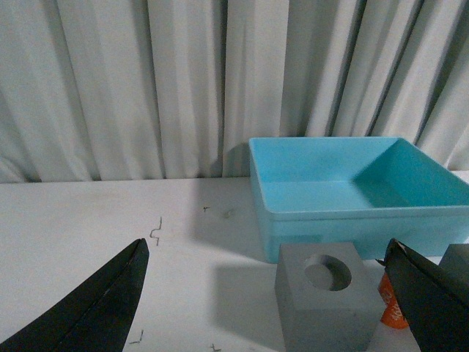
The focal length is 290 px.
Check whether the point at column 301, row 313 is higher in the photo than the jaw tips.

No.

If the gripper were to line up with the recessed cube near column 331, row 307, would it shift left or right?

Right.

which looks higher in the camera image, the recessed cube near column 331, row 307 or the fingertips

The fingertips.

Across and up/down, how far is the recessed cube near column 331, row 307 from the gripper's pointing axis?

85 millimeters right / 176 millimeters down.

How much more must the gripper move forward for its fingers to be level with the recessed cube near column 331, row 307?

About 104 millimeters.

